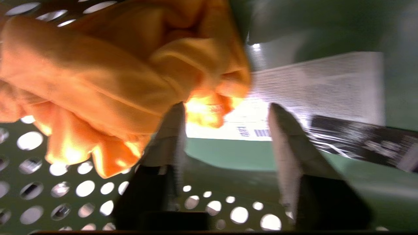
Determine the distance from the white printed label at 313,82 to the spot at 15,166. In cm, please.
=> roughly 27.2 cm
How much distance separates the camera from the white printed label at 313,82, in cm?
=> roughly 14.4 cm
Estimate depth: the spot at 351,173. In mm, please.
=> roughly 182 mm
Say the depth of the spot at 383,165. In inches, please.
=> roughly 6.4 in
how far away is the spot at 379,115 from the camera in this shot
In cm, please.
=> roughly 14.0 cm
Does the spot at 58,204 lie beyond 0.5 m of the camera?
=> no
